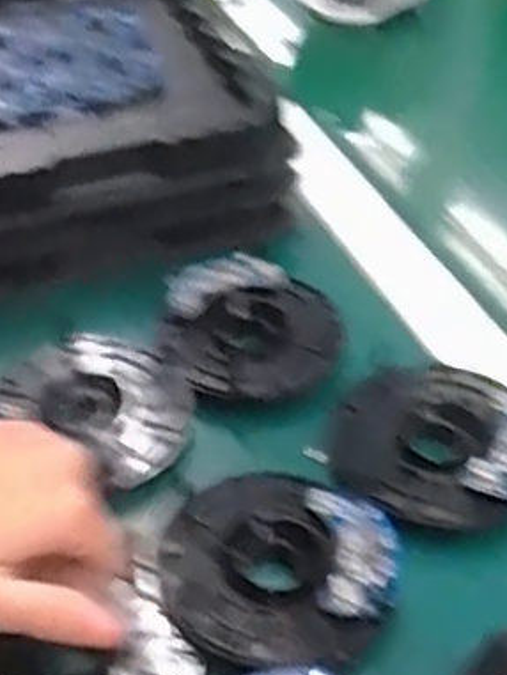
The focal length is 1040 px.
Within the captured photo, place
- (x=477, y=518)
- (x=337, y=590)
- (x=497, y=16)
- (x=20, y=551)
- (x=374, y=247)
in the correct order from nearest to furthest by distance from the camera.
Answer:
1. (x=20, y=551)
2. (x=337, y=590)
3. (x=477, y=518)
4. (x=374, y=247)
5. (x=497, y=16)

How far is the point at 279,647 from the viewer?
0.419 m

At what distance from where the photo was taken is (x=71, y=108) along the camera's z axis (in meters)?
0.688

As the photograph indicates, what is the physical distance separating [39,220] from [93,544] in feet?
0.913

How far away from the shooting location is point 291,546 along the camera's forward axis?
1.492 feet

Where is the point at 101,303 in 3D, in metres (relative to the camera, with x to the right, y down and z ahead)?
(-0.094, -0.021, 0.639)

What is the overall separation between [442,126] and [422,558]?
966 mm

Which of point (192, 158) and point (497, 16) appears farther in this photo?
point (497, 16)

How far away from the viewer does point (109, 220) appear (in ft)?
2.000

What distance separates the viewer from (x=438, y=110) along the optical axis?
1349 mm

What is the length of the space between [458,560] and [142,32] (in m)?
0.451

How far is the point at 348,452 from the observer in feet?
1.704

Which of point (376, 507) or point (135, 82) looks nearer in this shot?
point (376, 507)

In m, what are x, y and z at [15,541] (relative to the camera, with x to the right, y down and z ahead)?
(-0.082, 0.070, 0.348)

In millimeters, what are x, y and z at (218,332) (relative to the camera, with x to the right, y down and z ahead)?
(-19, -3, 570)

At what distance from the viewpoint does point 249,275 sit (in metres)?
0.589

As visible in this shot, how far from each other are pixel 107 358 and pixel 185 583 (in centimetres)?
15.7

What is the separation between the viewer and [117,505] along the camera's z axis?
494 mm

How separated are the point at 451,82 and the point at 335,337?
856 millimetres

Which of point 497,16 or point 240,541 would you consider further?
point 497,16

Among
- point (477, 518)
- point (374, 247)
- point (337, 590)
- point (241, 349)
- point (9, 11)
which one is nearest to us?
point (337, 590)

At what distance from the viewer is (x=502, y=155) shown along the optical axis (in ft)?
4.060

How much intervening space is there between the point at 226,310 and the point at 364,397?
9.7 cm
